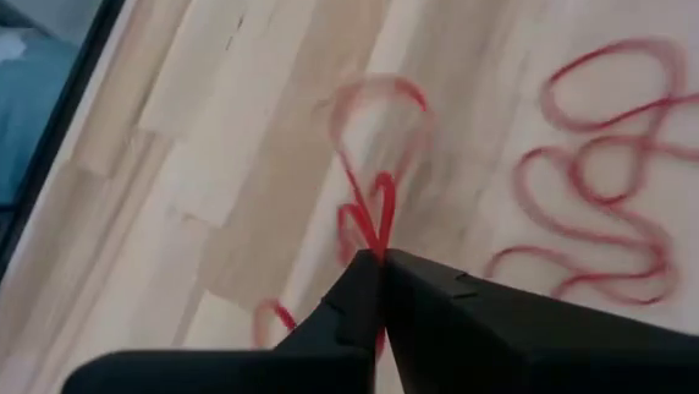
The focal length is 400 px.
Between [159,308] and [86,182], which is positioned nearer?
[159,308]

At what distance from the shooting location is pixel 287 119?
223mm

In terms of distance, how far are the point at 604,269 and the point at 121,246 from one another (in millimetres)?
254

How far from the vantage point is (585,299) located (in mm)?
175

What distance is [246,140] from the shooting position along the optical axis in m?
0.227

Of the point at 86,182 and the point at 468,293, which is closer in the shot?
the point at 468,293

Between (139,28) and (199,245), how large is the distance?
0.156m

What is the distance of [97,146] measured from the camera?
25.0 cm

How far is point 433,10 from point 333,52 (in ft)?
0.193

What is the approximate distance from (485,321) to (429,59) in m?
0.180

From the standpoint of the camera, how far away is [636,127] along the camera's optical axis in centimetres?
18.3

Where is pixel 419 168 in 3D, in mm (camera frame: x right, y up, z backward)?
(35, 15, -202)

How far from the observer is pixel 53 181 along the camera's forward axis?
0.252 metres

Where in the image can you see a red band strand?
(372, 240)

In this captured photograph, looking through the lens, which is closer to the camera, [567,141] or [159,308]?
[567,141]

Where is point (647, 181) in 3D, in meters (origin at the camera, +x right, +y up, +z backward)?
(0.132, 0.007, -0.178)

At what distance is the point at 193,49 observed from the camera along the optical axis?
24.7cm

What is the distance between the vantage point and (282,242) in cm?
21.0
